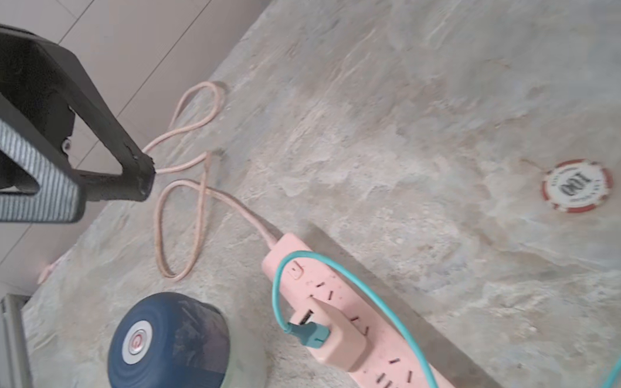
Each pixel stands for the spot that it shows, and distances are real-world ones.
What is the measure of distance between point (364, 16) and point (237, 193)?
0.266 meters

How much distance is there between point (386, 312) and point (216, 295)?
0.662ft

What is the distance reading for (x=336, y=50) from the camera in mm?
522

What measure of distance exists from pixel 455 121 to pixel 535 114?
2.48 inches

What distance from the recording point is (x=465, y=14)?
0.439m

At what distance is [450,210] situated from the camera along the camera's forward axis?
33.7 centimetres

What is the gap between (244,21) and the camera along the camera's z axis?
74.0 cm

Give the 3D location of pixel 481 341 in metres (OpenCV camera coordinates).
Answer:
(0.118, 0.098, 0.276)

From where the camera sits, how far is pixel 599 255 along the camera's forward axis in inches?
10.59

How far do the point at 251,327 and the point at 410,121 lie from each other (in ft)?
0.807

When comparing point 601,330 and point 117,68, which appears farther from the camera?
point 117,68

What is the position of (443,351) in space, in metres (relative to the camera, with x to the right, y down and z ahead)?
(0.095, 0.108, 0.284)

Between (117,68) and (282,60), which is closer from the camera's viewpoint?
(282,60)

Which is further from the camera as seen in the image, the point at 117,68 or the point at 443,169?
the point at 117,68

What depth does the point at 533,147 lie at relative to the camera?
32.9 centimetres

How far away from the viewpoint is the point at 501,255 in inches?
11.76

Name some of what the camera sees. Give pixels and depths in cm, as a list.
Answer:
- dark blue grinder (170,358): 25.5 cm

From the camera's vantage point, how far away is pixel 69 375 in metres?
0.469
